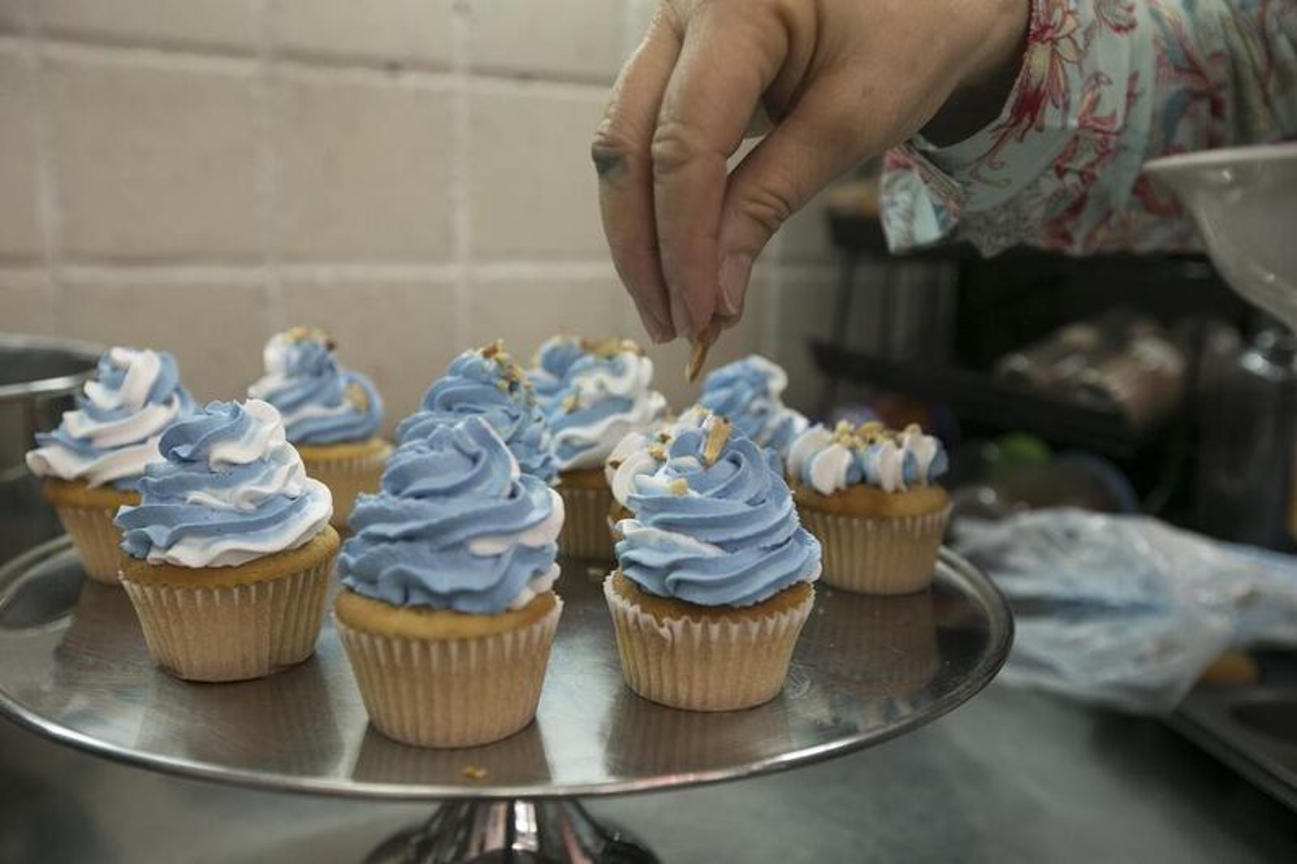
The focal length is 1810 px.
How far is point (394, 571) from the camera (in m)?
0.50
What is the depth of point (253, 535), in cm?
54.0
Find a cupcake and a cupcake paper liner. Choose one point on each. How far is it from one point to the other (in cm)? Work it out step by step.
Cupcake: at (453, 589), depth ≈ 49.3 cm
Cupcake paper liner: at (451, 683), depth ≈ 49.5 cm
Difference in the image plane ≈ 2.6 cm
Depth difference = 49.5 - 49.3 = 0.2 cm
Distance = sqrt(difference in the image plane^2 + depth difference^2) = sqrt(2.6^2 + 0.2^2) = 2.6 cm
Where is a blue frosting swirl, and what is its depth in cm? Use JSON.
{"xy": [454, 527], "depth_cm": 49.7}
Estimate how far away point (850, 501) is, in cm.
64.1
